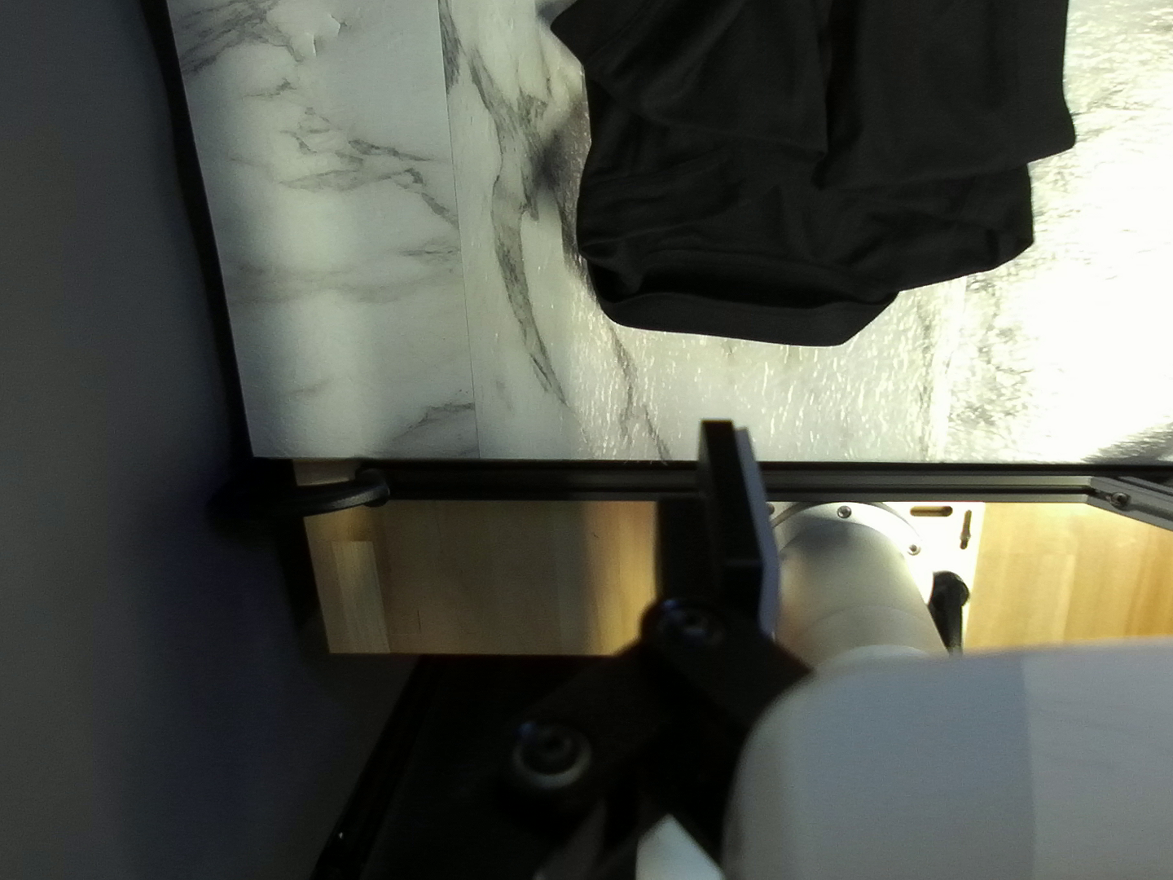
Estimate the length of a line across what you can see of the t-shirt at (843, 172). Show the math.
Physical size: about 24.9 cm
Edge pixels: (583, 172), (1026, 172)
Size in pixels = 1026 - 583 = 443 px
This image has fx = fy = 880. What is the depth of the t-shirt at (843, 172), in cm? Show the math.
Distance = focal length * physical size / size in pixels = 880 * 24.9 / 443 = 49.5 cm
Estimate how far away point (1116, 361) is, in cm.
54.6
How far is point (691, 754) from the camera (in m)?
0.10
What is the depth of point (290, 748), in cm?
70.9
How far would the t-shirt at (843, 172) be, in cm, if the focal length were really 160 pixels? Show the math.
Distance = focal length * physical size / size in pixels = 160 * 24.9 / 443 = 9.0 cm
